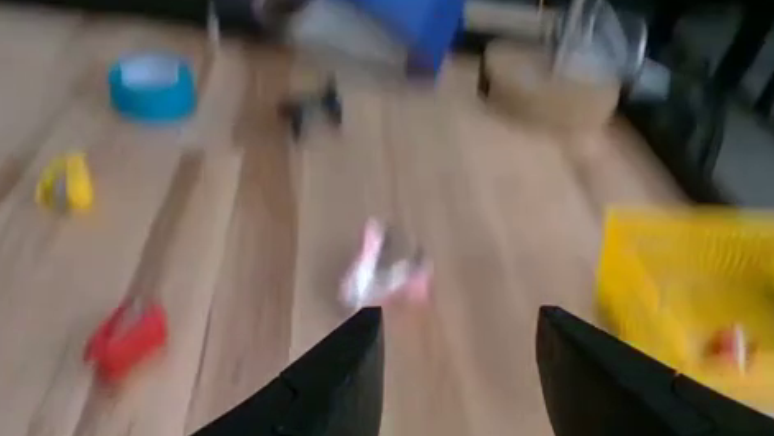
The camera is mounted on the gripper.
Input: Is the blue tape roll located at (150, 76) within a radius of 69 cm around the gripper fingertips? Format: JSON
Output: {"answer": true}
Input: Quick one: lateral offset from the jaws to the yellow basket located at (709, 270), in centimetres? Format: JSON Positive means left.
Output: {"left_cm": -18.4}
Input: How much more forward travel do the fingers need to be level with the yellow basket, in centimetres? Format: JSON
Output: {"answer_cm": 22.9}
